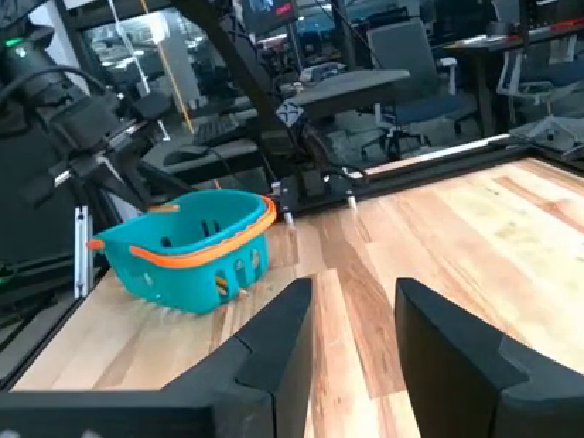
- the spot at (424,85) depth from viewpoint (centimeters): 327.6
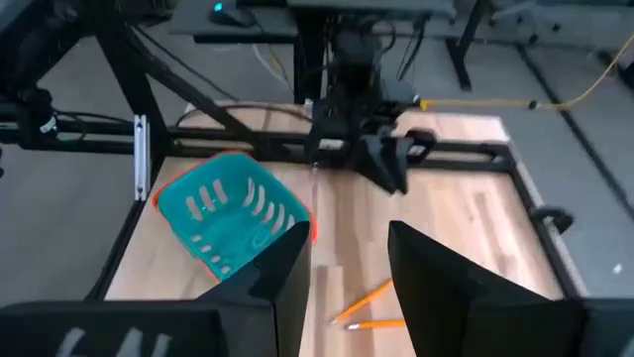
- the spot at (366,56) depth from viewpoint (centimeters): 41.5
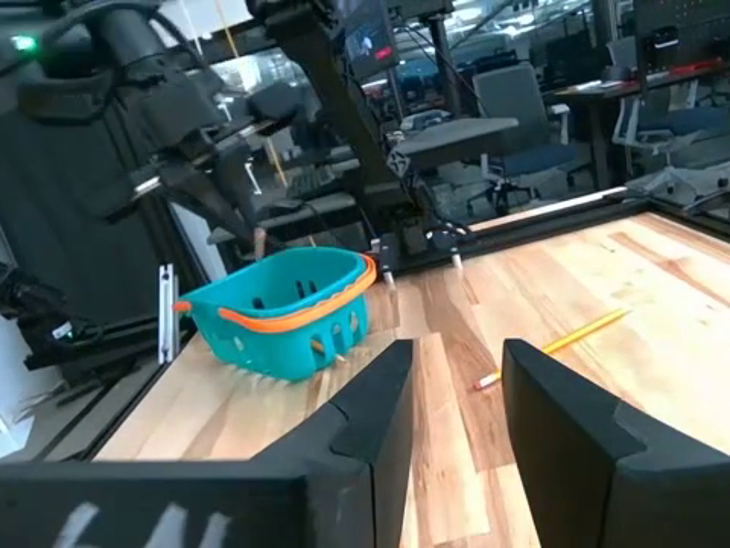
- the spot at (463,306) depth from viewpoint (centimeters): 59.2
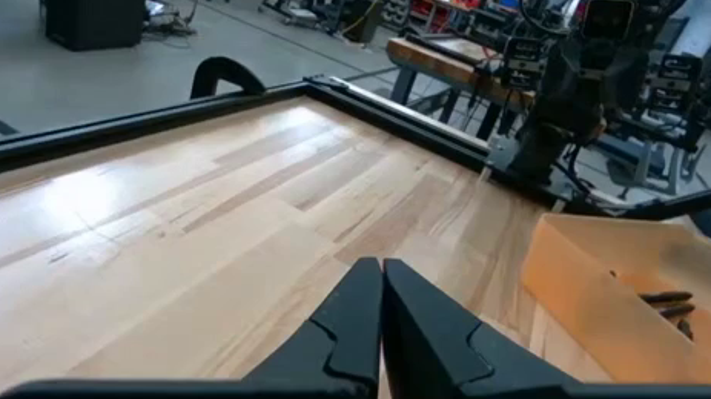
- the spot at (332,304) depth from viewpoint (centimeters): 8.1
